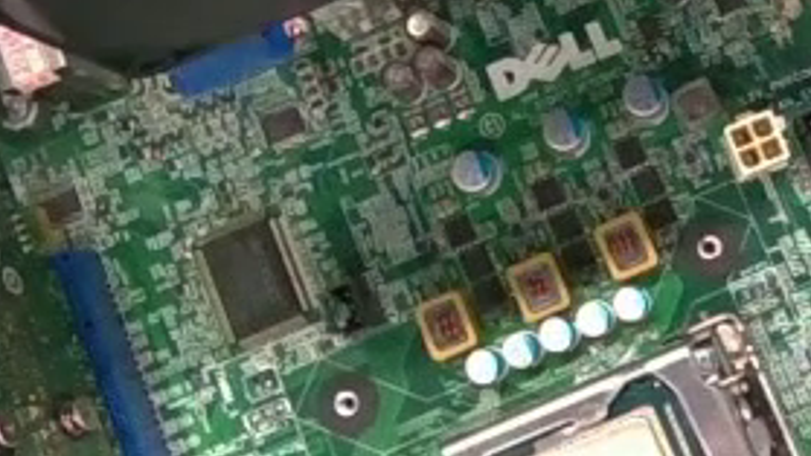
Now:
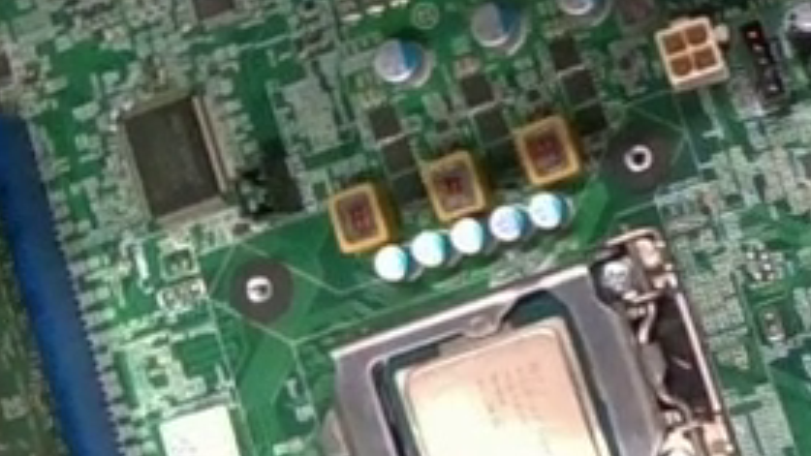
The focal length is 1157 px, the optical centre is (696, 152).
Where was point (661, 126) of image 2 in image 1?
[728, 215]
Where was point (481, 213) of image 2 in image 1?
[566, 311]
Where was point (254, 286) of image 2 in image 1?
[341, 400]
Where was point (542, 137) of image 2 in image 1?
[620, 234]
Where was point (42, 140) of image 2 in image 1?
[116, 272]
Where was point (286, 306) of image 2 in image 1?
[373, 418]
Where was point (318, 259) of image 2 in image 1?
[403, 369]
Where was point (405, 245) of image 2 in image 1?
[494, 348]
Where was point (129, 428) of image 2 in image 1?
out of view
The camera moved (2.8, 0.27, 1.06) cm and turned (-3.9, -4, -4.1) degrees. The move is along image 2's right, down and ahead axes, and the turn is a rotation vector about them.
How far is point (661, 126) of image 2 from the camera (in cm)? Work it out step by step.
Match in image 1: (728, 215)
Lens distortion: small
Without the rotation = (728, 215) rotated by (3.9, 4, 4.1) degrees = (807, 141)
Shift in x = 807 - 661 = 146 px
Pixels from centre = 807 - 696 = 111 px
Depth = (focal length × move right - pixels from centre × move ahead) / shift = (1157 × 2.8 - 111 × 1.06) / 146 = (3239.6 - 117.66) / 146 = 3121.94 / 146 = 21.4 cm
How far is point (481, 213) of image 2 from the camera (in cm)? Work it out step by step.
Match in image 1: (566, 311)
Lens distortion: small
Without the rotation = (566, 311) rotated by (3.9, 4, 4.1) degrees = (640, 224)
Shift in x = 640 - 481 = 159 px
Pixels from centre = 640 - 696 = -56 px
Depth = (focal length × move right - pixels from centre × move ahead) / shift = (1157 × 2.8 - (-56) × 1.06) / 159 = (3239.6 - (-59.36)) / 159 = 3298.96 / 159 = 20.7 cm
